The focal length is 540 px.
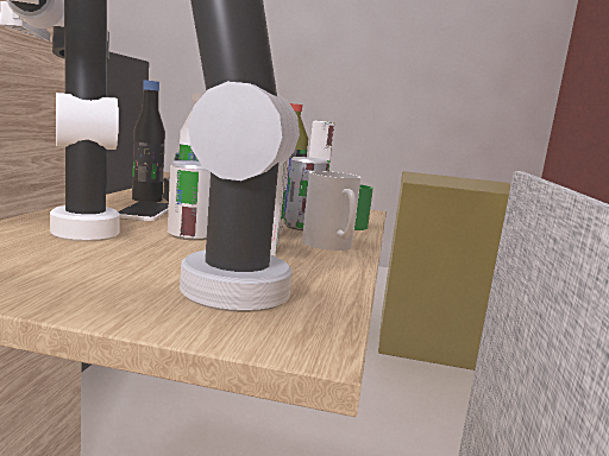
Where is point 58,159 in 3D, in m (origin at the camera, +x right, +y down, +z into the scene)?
(-0.580, -0.162, 1.245)

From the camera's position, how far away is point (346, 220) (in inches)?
32.08

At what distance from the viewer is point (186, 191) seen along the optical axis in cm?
76.7

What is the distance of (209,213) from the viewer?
54.6 cm

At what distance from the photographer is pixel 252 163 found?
0.50 meters

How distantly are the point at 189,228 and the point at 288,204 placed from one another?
215 mm

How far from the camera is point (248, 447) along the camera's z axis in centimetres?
180.5

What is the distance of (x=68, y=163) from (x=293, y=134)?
349mm

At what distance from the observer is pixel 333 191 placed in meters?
0.80

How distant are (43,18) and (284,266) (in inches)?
21.67

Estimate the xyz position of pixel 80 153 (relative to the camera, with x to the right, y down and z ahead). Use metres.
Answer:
(-0.300, -0.099, 0.706)

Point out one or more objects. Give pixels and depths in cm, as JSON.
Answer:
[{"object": "can", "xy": [188, 201], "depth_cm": 76.9}, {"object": "phone", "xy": [144, 210], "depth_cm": 92.0}, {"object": "bottle", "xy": [149, 147], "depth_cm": 102.2}, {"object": "mug", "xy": [331, 210], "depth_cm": 80.4}]

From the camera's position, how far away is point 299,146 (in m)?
1.06

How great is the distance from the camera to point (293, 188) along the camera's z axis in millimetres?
923

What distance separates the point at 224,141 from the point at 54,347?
0.24 m
